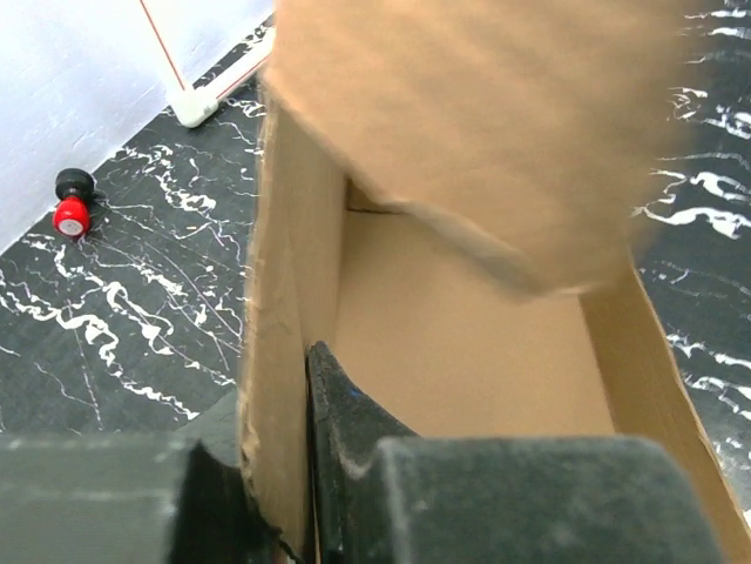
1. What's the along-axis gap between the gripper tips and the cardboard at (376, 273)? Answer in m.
Approximately 0.168 m.
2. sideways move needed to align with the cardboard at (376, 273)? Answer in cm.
Right: 5.1 cm.
